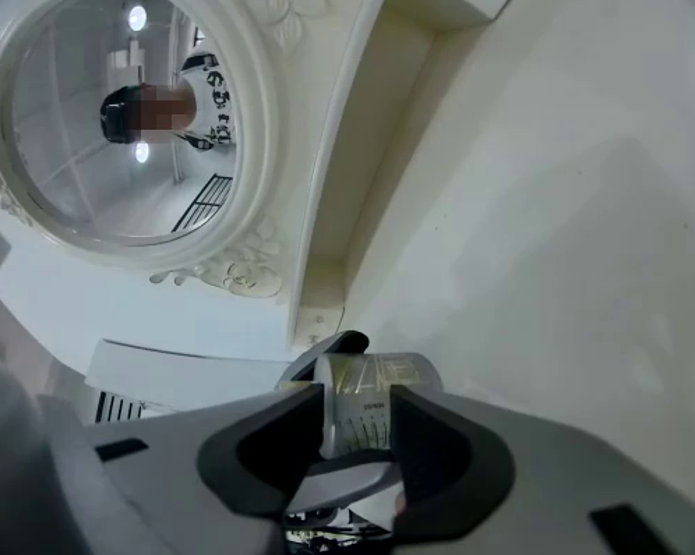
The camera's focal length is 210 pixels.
Input: Find the distance between the spot at pixel (346, 278) and the camera.
Output: Approximately 366mm.
Input: How far apart are the spot at pixel (165, 264) and the spot at pixel (346, 278) in real space, point to point?
Output: Approximately 361mm.
Input: How do the spot at pixel (165, 264) and the spot at pixel (212, 400) compare, which is closer to the camera?
Output: The spot at pixel (165, 264).
